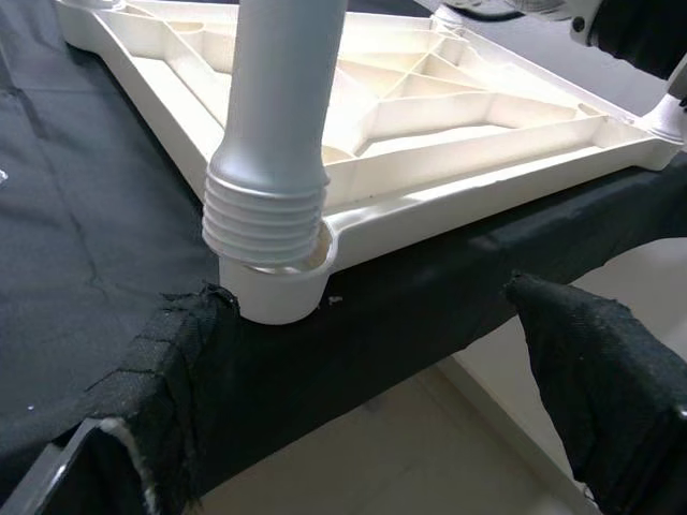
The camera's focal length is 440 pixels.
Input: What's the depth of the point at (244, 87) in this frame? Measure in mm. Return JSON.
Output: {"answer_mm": 135}
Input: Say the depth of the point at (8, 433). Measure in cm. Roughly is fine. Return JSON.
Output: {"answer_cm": 13}
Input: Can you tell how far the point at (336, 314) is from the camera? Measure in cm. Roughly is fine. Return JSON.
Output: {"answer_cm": 21}
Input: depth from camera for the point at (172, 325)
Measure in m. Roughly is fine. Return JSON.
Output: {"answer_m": 0.08}
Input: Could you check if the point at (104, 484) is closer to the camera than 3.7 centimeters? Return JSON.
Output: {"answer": false}
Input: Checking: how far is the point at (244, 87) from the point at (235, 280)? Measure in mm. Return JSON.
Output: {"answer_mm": 73}
